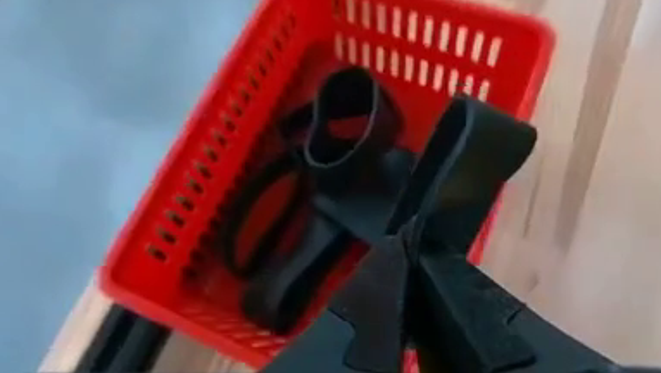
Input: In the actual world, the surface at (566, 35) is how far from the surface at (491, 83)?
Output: roughly 0.065 metres
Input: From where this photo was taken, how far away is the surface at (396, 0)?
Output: roughly 0.223 metres
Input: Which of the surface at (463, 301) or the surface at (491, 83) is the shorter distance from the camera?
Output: the surface at (463, 301)
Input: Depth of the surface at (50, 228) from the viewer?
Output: roughly 1.041 metres
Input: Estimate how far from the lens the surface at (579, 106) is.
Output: roughly 0.249 metres
